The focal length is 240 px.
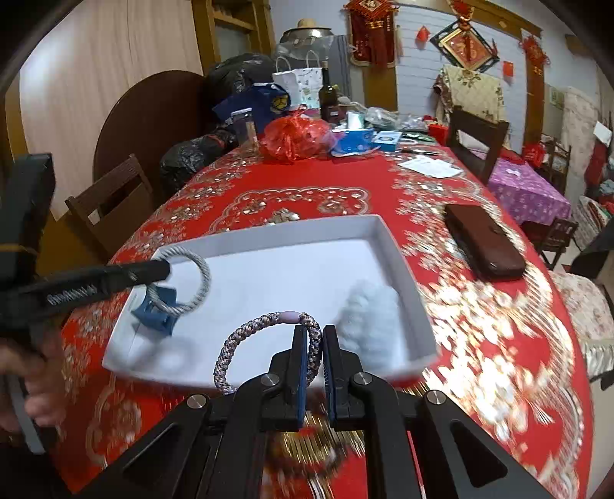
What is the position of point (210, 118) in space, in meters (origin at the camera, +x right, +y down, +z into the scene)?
(-0.599, -0.947, 1.135)

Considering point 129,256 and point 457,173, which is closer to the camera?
point 129,256

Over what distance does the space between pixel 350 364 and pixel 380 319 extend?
0.097m

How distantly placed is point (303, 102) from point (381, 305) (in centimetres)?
102.6

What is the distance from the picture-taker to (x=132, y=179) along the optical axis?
2.382 feet

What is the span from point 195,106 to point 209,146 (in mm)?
540

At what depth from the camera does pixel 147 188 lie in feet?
2.625

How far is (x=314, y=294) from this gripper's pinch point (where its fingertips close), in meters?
0.129

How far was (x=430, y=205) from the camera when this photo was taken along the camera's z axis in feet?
1.219

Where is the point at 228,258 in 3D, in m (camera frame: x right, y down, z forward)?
(-0.115, -0.020, 0.324)

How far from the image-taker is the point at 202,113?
1111 millimetres

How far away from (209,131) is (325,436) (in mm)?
1548

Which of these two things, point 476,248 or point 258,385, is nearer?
point 258,385

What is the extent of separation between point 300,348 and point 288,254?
0.220 metres

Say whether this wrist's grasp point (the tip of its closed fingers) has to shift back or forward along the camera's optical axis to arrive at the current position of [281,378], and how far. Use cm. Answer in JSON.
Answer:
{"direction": "back", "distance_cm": 4.8}

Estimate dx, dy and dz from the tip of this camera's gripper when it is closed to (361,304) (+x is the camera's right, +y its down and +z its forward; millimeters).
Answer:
(43, -10, 64)

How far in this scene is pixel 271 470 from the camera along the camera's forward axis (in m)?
0.134

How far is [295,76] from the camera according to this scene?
2.506 feet

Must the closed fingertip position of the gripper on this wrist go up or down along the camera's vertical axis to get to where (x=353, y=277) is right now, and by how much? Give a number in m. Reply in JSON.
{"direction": "up", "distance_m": 0.031}

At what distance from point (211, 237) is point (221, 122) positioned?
1216 mm

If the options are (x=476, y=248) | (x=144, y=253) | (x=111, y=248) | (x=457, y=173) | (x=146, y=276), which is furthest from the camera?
(x=111, y=248)

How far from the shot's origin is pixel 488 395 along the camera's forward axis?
14.4cm

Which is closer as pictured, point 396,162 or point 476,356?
point 476,356

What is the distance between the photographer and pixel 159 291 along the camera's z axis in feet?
0.818

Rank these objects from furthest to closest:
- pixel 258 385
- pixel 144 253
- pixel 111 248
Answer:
pixel 111 248
pixel 144 253
pixel 258 385

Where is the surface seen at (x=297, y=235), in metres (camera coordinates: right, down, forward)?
(-0.016, -0.051, 0.320)

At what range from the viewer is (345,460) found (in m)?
0.135
